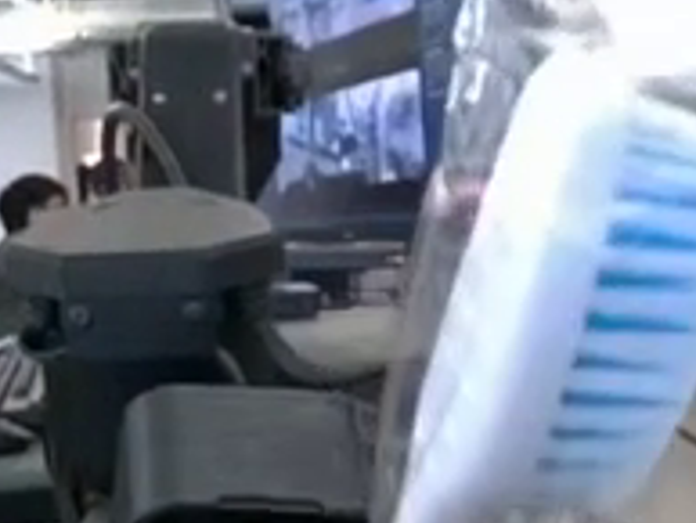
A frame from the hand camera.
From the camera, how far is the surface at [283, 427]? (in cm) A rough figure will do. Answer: 22 cm
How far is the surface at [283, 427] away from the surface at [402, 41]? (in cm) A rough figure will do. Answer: 96 cm
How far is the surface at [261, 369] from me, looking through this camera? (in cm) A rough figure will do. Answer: 27 cm
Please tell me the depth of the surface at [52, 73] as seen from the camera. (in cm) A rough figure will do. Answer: 490 cm
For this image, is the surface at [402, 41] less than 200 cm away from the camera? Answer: yes
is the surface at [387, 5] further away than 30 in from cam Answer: yes
